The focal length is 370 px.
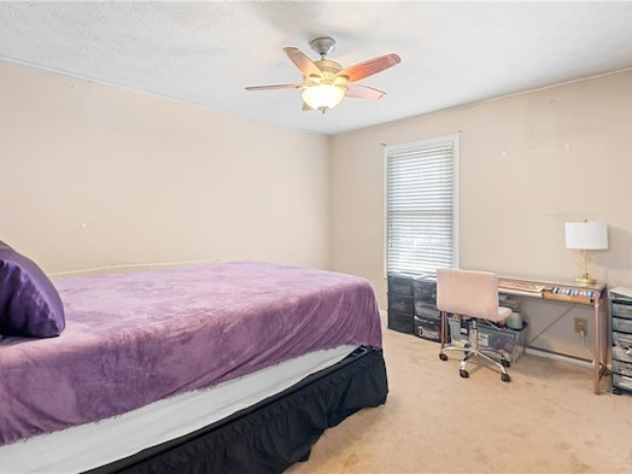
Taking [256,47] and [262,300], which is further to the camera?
[256,47]

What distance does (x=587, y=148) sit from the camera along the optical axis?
11.0ft

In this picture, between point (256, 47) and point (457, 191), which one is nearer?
point (256, 47)

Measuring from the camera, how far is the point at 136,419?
1446 millimetres

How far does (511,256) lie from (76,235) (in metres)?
4.10

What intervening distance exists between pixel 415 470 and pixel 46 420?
1.73 meters

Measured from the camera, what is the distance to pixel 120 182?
10.7 feet

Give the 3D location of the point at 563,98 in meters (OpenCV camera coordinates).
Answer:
(2.20, -1.24, 3.44)

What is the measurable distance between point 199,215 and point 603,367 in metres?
3.91

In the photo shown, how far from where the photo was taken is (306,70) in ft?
7.51

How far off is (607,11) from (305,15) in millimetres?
1735

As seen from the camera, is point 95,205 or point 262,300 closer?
point 262,300

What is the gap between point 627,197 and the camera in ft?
10.4

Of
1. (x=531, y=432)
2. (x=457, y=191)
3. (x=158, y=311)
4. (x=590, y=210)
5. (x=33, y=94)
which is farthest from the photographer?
(x=457, y=191)

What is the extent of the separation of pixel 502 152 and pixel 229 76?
2755 mm

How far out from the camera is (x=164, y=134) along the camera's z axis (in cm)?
356

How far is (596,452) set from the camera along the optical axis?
2157 mm

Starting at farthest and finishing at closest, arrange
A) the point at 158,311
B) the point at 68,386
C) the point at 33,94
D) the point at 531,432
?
the point at 33,94
the point at 531,432
the point at 158,311
the point at 68,386

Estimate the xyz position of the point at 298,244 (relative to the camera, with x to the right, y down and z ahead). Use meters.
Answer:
(-0.25, 0.10, 5.01)

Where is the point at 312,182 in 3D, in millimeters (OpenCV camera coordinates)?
(-58, -768, 5177)

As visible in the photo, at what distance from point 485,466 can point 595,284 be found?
204cm

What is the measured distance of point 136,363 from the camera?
1.42m

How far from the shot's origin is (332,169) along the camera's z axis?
5385mm
